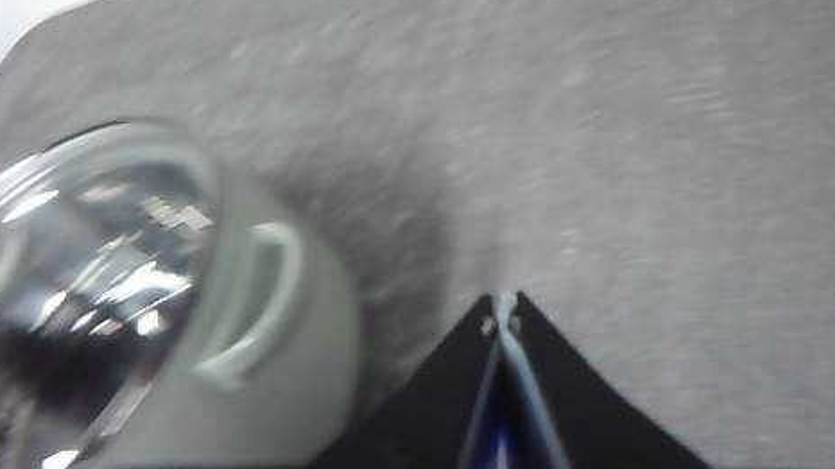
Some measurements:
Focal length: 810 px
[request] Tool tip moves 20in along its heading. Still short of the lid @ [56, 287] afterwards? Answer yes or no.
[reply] no
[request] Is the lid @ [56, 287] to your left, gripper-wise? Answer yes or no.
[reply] yes
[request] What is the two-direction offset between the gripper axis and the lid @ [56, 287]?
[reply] 10.2in to the left / 6.7in down
